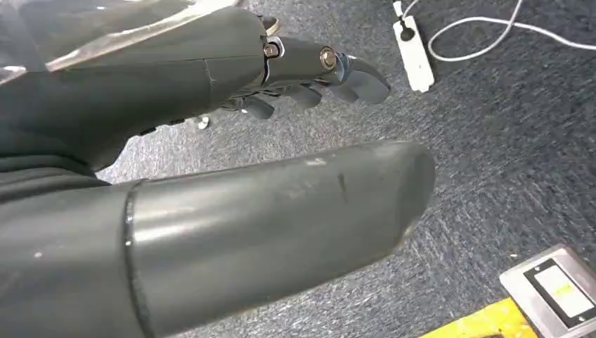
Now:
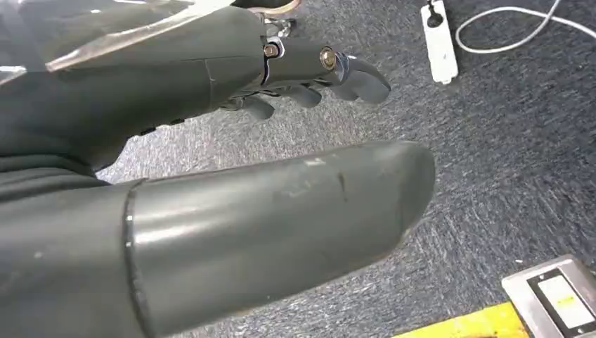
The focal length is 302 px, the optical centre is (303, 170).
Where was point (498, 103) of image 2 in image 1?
[475, 106]
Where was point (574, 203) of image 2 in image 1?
[558, 194]
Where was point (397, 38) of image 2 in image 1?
[374, 53]
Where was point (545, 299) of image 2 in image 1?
[544, 291]
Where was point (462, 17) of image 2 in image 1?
[432, 29]
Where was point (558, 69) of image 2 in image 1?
[526, 70]
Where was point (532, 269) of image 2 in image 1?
[527, 262]
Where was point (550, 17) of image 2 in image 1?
[512, 24]
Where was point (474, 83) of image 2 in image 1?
[451, 89]
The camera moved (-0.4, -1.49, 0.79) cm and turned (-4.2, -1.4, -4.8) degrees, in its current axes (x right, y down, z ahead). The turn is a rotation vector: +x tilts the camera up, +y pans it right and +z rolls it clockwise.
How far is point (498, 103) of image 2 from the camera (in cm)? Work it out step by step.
Same point in image 1: (475, 106)
Lens distortion: small
Corrected for the turn = (475, 106) rotated by (4.2, 1.4, 4.8) degrees = (494, 97)
Disparity in y = 97 - 103 = -6 px, too small to triangulate
Depth by eye ~ 62.7 cm
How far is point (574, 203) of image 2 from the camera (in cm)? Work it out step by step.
Same point in image 1: (558, 194)
Lens distortion: small
Corrected for the turn = (558, 194) rotated by (4.2, 1.4, 4.8) degrees = (567, 194)
Disparity in y = 194 - 203 = -9 px, too small to triangulate
Depth by eye ~ 50.7 cm
